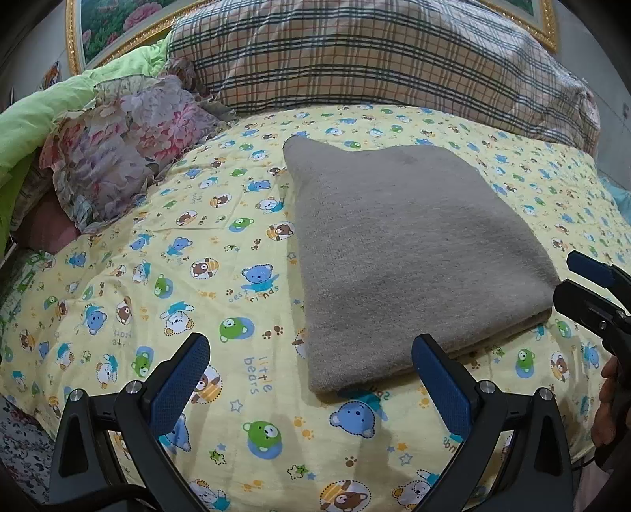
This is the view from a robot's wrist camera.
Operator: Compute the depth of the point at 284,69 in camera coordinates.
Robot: 17.5 in
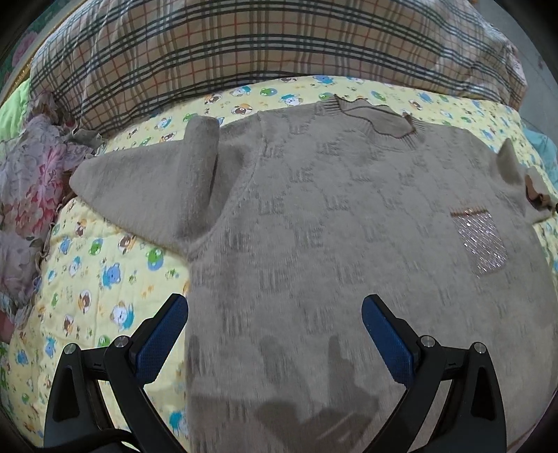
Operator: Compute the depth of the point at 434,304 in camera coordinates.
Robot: 5.8 in
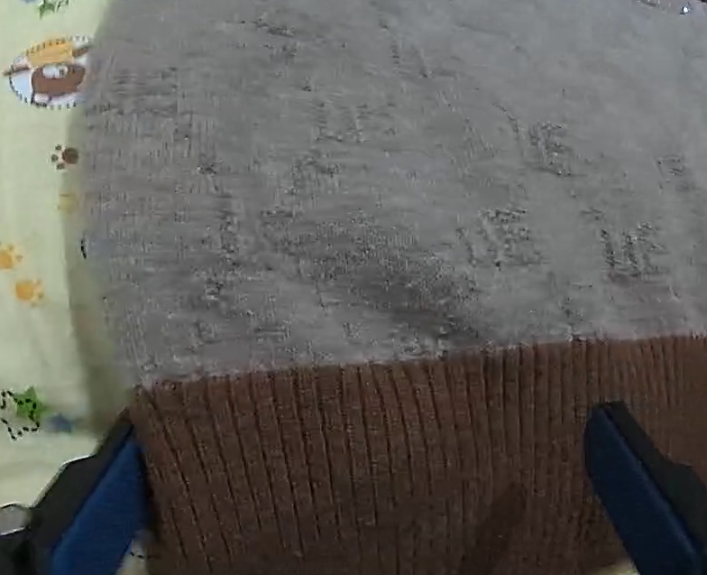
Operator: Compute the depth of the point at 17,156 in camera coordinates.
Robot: 4.9 in
